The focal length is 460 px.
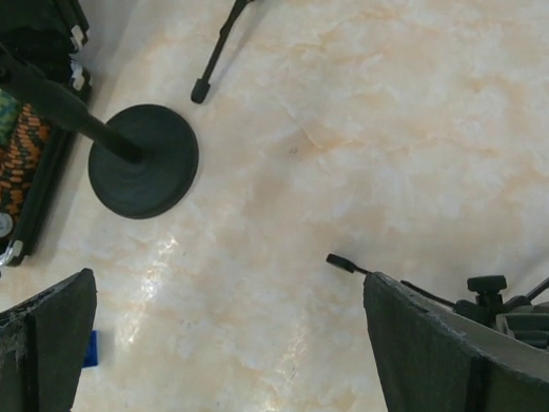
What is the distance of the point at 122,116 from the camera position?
1.395 feet

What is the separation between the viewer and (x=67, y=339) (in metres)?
0.116

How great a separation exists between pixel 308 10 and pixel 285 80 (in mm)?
71

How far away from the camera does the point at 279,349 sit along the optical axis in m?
0.362

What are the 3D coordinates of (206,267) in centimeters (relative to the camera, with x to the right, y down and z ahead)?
(-6.0, 5.3, 39.1)

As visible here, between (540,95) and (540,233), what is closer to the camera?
(540,233)

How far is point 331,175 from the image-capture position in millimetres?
385

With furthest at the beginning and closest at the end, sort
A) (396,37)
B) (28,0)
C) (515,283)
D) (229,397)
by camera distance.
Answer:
1. (396,37)
2. (229,397)
3. (515,283)
4. (28,0)

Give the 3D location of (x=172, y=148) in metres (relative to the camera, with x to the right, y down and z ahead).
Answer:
(-0.093, -0.052, 0.407)

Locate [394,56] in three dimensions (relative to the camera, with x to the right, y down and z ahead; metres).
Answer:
(0.101, -0.126, 0.397)

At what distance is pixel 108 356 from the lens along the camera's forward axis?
39.2cm

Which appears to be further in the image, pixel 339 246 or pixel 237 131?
pixel 237 131

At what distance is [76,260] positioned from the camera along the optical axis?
42.0 centimetres

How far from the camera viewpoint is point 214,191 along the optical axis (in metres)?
0.405

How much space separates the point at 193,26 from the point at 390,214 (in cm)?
26.5

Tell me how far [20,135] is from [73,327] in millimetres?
363

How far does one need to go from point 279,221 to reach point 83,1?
13.27 inches

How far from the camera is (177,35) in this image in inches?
17.78

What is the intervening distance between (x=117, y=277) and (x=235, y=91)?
0.666 feet

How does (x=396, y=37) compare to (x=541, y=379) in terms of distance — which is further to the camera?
(x=396, y=37)

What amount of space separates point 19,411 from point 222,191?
318mm

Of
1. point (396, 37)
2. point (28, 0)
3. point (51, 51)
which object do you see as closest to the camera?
point (28, 0)

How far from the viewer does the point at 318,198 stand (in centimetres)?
38.3
